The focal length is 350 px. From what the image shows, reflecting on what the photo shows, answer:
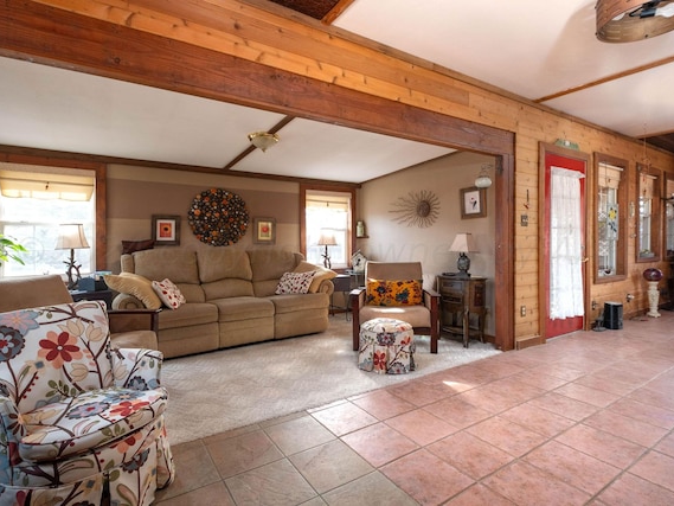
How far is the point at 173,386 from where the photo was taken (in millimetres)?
2717

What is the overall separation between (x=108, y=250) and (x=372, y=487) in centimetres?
406

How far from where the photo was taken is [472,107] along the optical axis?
128 inches

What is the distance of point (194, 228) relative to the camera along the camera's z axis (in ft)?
15.5

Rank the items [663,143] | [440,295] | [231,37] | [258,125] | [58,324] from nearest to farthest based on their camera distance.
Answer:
1. [58,324]
2. [231,37]
3. [258,125]
4. [440,295]
5. [663,143]

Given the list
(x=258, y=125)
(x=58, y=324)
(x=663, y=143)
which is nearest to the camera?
(x=58, y=324)

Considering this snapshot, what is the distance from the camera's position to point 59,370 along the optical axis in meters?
1.56

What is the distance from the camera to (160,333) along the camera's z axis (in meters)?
3.29

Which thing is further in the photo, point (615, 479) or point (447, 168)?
point (447, 168)

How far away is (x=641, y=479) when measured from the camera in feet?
5.64

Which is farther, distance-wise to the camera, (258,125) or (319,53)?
(258,125)

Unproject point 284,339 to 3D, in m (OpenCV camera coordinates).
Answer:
(-0.63, 1.03, 4.13)

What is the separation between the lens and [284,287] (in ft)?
15.0

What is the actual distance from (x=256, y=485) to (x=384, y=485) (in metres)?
0.60

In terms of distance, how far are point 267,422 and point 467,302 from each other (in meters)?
2.54

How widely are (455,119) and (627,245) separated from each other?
3.87 meters

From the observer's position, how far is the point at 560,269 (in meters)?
4.10

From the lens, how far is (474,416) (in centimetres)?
230

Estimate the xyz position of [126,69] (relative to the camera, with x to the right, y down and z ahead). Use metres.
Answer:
(-1.05, -0.91, 1.68)

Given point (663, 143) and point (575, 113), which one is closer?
point (575, 113)

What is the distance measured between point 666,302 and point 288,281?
634cm

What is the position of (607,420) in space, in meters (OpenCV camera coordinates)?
(1.69, 1.05, 2.28)

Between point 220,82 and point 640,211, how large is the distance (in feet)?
21.0
